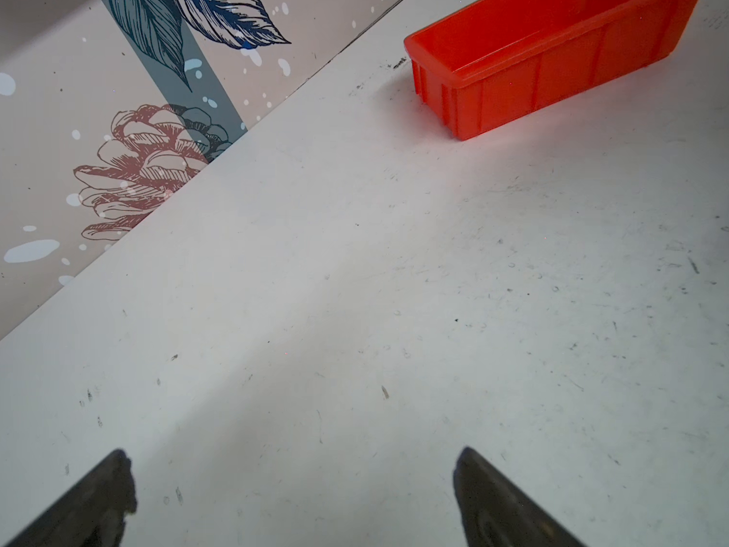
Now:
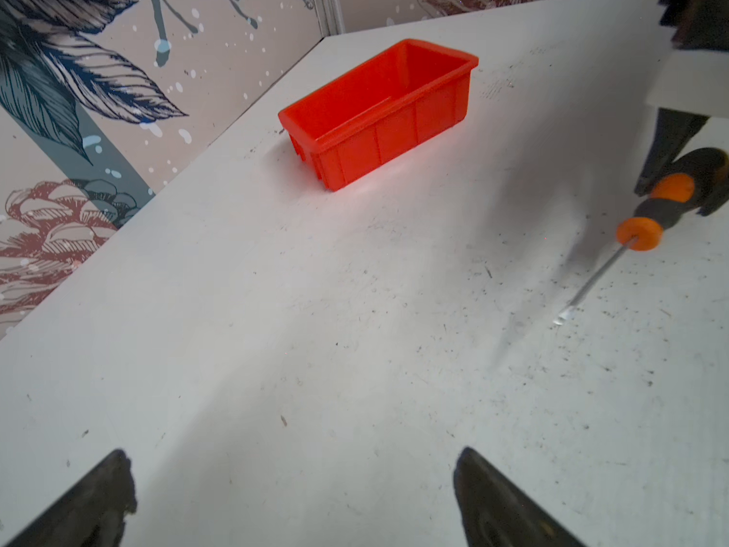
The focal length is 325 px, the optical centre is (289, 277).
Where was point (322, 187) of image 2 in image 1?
[447, 134]
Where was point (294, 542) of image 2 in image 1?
[392, 526]
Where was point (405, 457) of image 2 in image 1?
[543, 471]
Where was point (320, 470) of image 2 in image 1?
[427, 456]
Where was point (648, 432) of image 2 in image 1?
out of view
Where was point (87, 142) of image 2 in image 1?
[188, 65]
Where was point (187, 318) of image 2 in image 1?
[279, 263]
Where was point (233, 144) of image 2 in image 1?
[336, 78]
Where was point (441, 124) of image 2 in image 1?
[632, 61]
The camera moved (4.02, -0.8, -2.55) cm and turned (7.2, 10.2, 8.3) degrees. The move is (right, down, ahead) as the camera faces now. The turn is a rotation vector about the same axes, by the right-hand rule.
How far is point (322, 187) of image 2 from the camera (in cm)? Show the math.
In image 1: (447, 134)
Lens distortion: small, but non-square pixels can throw off triangulation
Estimated depth ≈ 39.4 cm
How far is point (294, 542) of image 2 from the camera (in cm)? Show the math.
In image 1: (392, 526)
Lens distortion: small, but non-square pixels can throw off triangulation
Estimated depth ≈ 19.1 cm
